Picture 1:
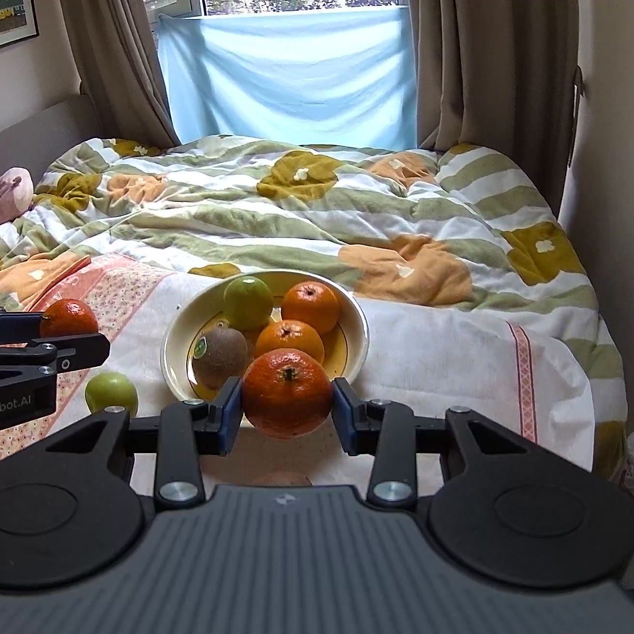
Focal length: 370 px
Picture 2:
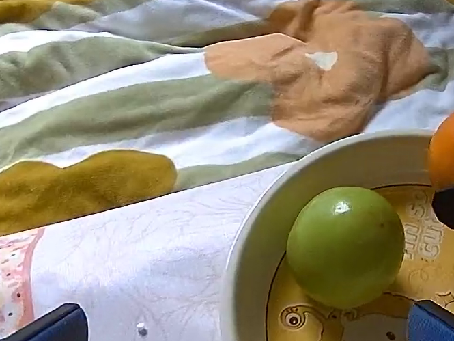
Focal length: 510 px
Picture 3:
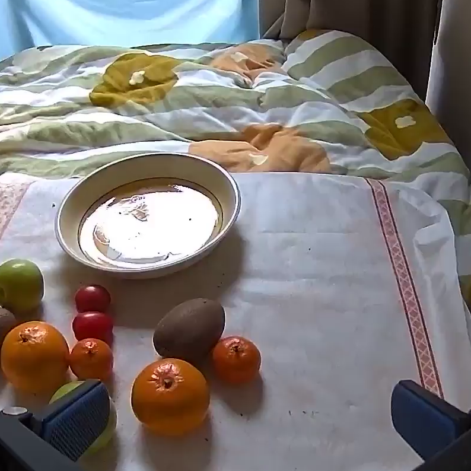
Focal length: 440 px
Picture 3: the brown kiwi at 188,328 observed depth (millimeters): 352
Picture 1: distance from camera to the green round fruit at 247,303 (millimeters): 367
